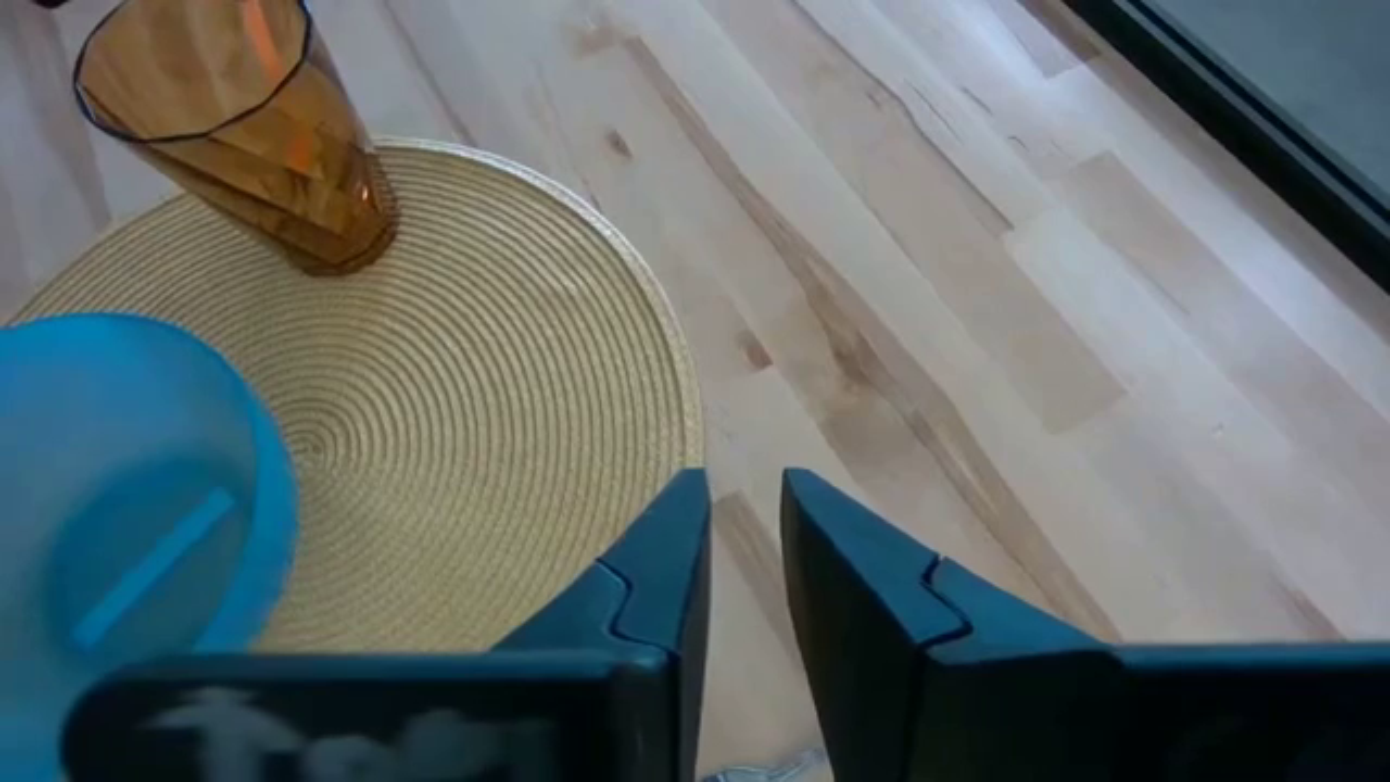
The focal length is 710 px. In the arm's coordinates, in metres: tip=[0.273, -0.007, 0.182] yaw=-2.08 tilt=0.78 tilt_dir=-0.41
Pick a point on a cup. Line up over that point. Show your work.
Cup: at (205, 77)
Where the gripper would land: (763, 625)
Error right in the picture ~ -0.220 m
Error up in the picture ~ 0.205 m
Picture right, in the arm's axes = (cos(yaw), sin(yaw)) = (cos(-2.08), sin(-2.08)) = (-0.487, -0.873)
Picture up, in the arm's axes = (-sin(yaw), cos(yaw)) = (0.873, -0.487)
Move = error right * picture right + error up * picture up = -0.220 * (-0.487, -0.873) + 0.205 * (0.873, -0.487) = (0.286, 0.092) m
Goal = tip + move = (0.273, -0.007) + (0.286, 0.092) = (0.559, 0.085) m
Length of the move = sqrt(0.286**2 + 0.092**2) = 0.300 m
Lined up already (within 0.02 m)? 0.300 >= 0.02, so no
